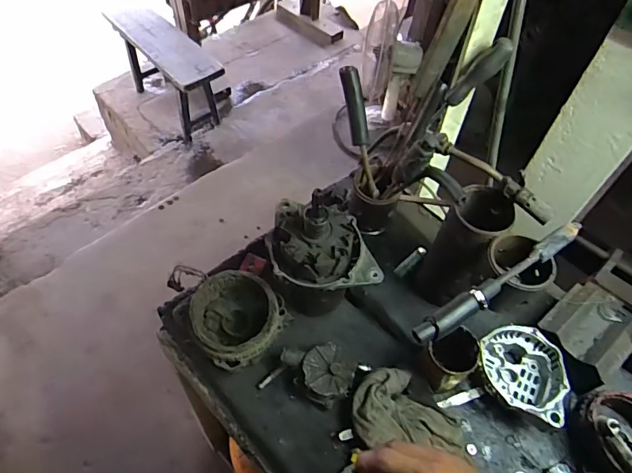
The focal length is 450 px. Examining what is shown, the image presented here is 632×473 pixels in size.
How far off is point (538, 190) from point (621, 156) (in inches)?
6.60

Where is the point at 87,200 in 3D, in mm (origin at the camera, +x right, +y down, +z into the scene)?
(-1205, -191, 2413)

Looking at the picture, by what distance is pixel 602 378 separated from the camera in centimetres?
67.6

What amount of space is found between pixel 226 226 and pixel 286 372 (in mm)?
1232

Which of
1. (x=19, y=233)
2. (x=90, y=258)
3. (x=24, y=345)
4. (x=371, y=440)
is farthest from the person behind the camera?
(x=19, y=233)

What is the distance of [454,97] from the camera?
0.657 m

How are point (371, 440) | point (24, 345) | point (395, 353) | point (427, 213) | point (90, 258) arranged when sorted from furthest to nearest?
point (90, 258), point (24, 345), point (427, 213), point (395, 353), point (371, 440)

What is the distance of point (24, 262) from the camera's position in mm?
2148

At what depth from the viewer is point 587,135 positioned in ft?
2.562

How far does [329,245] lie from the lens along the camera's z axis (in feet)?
2.091

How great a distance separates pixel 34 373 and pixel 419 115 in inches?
61.90

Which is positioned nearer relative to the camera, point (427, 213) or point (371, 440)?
point (371, 440)

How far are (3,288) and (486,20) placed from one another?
2.279 meters

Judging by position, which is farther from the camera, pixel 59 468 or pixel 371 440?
pixel 59 468

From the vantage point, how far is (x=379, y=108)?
95.95 inches

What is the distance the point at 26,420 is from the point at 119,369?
35.7 centimetres

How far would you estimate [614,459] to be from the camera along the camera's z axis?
60.1 centimetres

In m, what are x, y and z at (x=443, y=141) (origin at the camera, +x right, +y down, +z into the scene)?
(0.202, -0.151, 0.716)

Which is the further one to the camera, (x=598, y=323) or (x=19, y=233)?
(x=19, y=233)

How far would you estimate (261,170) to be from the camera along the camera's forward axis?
2123mm

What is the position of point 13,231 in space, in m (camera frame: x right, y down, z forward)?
(-1.486, -0.026, 2.260)

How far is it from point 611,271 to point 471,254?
1.904 feet

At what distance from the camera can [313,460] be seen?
0.674 m
